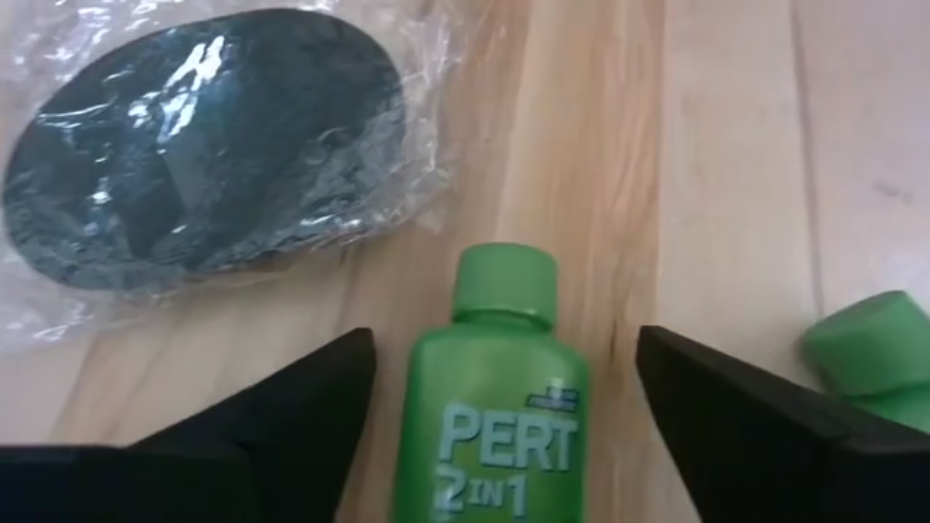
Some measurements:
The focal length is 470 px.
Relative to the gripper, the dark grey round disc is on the left.
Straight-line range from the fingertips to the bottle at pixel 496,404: three centimetres.
